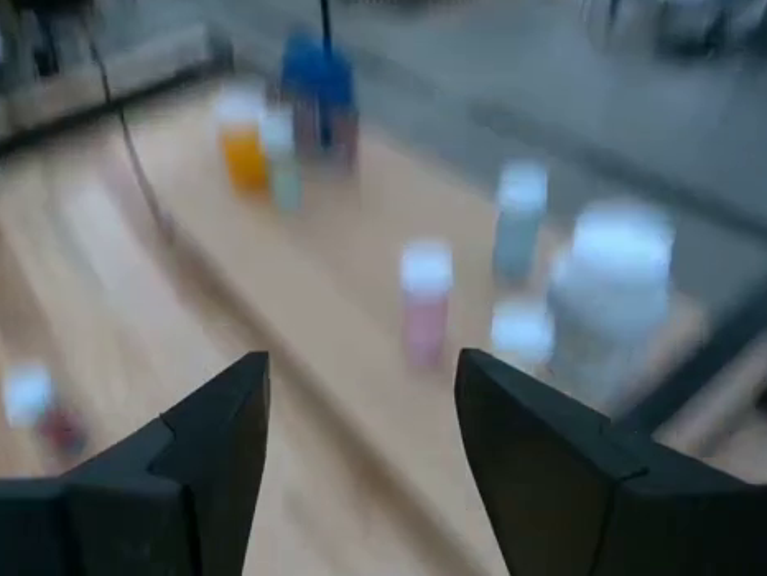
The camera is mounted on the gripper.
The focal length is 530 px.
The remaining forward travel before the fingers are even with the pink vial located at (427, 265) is 15.5 centimeters.
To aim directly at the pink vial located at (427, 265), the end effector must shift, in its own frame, down.
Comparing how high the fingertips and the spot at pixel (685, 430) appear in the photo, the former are higher.
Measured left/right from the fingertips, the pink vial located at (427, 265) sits 4.5 centimeters to the right.
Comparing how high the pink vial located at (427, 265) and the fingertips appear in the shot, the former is higher.
